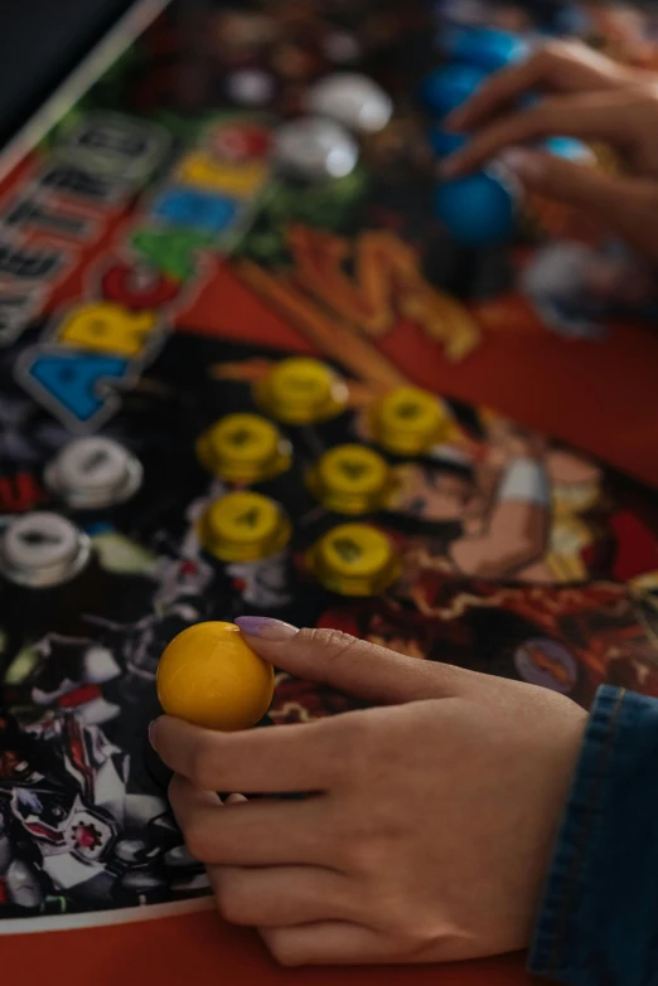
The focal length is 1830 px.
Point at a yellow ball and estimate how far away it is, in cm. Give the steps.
Position in the image: (214, 679)
Edge pixels: (163, 654), (269, 707)
Span in pixels = √((269 - 163)² + (707 - 654)²) = 119 px
Physical span ≈ 3.5 cm
Distance from the camera = focal length · physical span / span in pixels = 1830 · 3.5 / 119 = 53.8 cm
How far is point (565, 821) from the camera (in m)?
0.51
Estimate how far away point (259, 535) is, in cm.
63.2
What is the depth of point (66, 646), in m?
0.59
